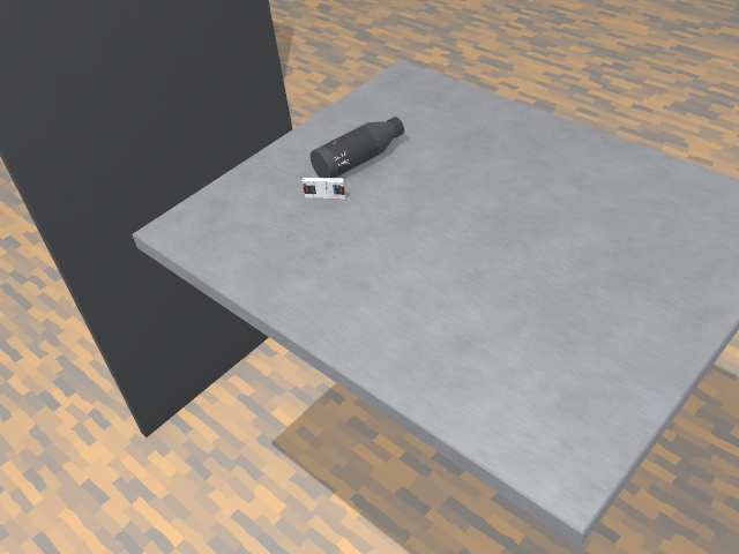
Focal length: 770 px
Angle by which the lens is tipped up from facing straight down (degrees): 46 deg
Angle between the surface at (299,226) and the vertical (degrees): 90 deg
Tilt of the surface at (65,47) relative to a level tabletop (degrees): 90 deg
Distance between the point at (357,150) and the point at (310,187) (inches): 4 in
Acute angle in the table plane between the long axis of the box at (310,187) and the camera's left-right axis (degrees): 10 deg
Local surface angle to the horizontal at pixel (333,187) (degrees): 89 deg
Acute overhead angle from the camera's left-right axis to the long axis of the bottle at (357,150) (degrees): 38 deg
